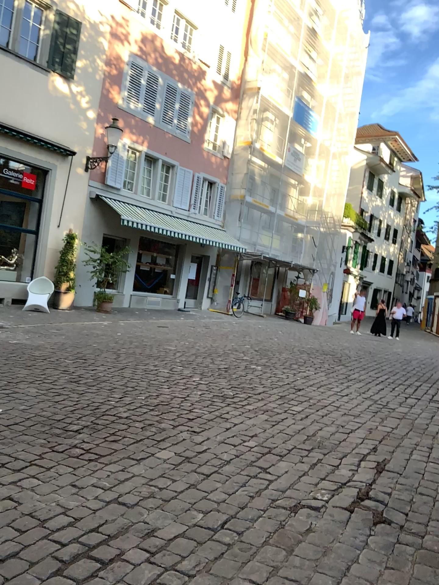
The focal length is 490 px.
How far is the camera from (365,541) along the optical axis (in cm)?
251

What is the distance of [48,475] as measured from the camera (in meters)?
3.02

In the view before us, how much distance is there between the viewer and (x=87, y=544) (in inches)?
90.3

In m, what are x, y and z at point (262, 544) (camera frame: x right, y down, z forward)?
(0.22, 1.27, 2.41)

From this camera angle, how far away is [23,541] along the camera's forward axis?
2275mm

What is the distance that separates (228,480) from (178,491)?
389 mm

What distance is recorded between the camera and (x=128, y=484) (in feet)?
9.77

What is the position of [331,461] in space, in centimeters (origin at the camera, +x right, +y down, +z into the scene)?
(85, 132, 369)

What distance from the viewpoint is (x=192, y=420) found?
4496 mm

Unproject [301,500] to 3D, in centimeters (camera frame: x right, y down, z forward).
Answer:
(50, 129, 294)

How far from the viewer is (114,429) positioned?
13.2 ft

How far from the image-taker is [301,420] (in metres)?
4.84

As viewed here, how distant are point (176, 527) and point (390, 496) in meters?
1.46

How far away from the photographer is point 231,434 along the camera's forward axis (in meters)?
4.18
